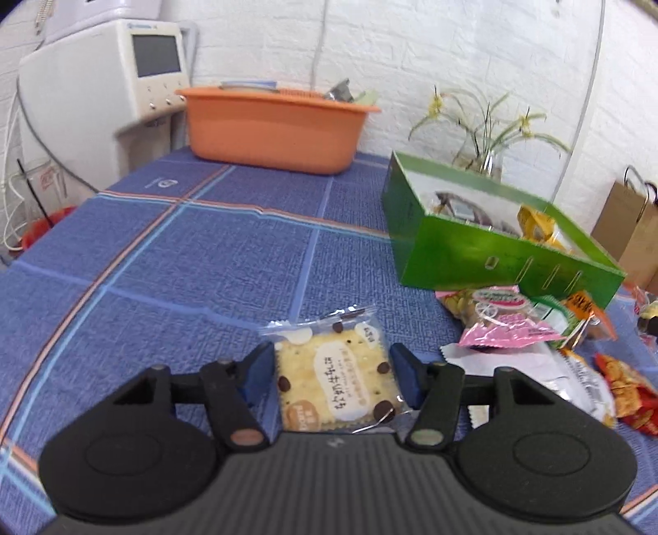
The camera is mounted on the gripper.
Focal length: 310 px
farther from camera: the point at (x=557, y=161) or the green box at (x=489, y=251)?
the point at (x=557, y=161)
Give me the depth of the orange tub at (x=272, y=128).
around 39.3 cm
How far is the blue cloth at (x=173, y=264) from me, looking through this camera?
around 22.9 cm
distance camera the cracker pack at (x=335, y=383)
around 13.6 cm
Would you say the point at (x=308, y=521) lies more than 5.7 cm from where the camera is? Answer yes or no.
no
Report the depth value at the point at (x=176, y=211).
around 29.7 cm
